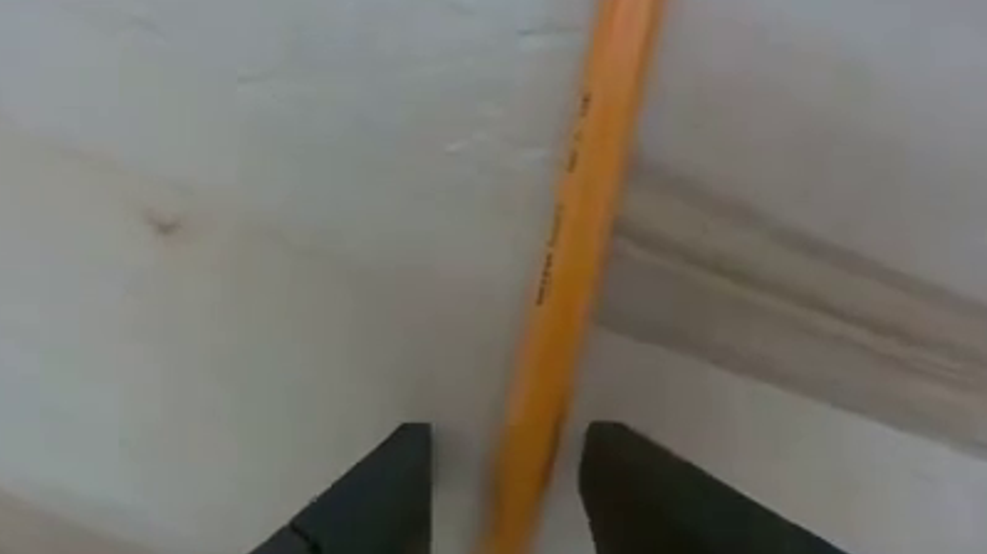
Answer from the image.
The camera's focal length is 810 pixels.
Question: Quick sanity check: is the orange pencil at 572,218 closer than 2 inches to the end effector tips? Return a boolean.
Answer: True

